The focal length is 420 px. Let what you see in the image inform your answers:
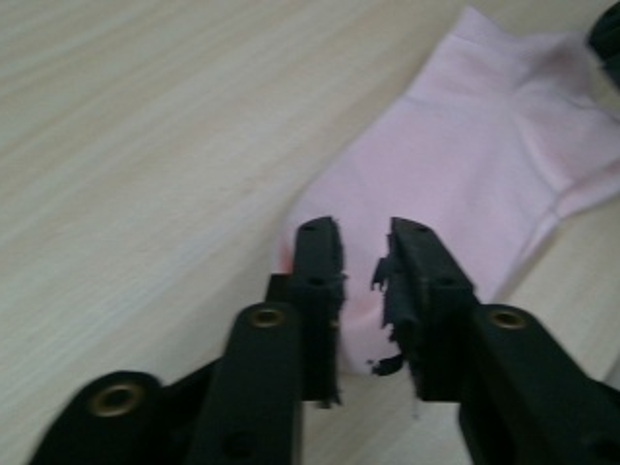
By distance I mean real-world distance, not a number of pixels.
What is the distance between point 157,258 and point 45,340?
0.045 metres

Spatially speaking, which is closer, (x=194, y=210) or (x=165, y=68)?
(x=194, y=210)

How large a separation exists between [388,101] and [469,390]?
0.155 meters

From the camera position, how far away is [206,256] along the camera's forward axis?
16.1cm

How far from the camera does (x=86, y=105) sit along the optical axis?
0.186 metres

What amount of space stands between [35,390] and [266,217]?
3.82 inches

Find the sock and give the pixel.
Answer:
(477,165)

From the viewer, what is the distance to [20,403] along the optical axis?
138mm

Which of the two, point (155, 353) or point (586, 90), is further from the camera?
point (586, 90)

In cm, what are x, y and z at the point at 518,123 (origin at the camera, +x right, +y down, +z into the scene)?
(9.4, -4.9, 18.5)

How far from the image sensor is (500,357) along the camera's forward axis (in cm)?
6.0

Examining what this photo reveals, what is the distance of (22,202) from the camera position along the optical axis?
16.6cm

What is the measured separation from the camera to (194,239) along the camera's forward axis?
0.538ft

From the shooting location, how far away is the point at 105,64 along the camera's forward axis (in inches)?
7.70

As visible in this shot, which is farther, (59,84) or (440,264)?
(59,84)

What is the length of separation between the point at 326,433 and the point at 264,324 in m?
0.088

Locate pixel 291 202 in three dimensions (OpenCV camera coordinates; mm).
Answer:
(-7, -12, 172)

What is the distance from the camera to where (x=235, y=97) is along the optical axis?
0.192m
